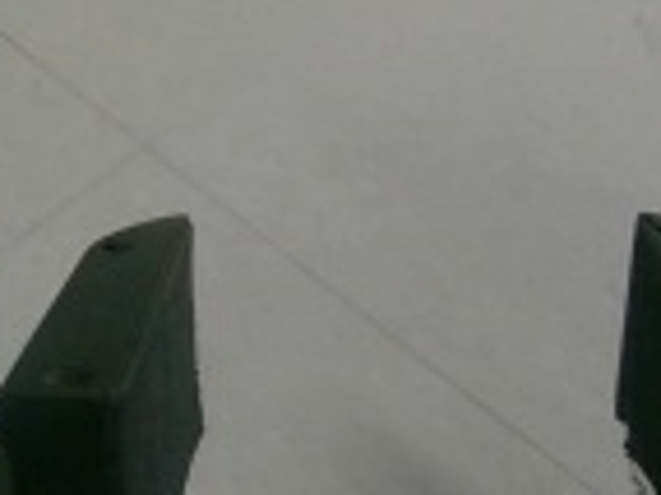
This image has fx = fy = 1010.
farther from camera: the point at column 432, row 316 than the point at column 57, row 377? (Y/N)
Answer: Y
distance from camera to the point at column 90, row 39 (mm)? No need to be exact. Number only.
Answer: 188
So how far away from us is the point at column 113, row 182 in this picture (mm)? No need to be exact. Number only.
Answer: 168
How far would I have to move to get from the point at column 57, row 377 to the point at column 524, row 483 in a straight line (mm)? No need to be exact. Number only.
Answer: 84
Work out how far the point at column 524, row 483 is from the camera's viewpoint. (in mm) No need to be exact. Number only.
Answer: 140
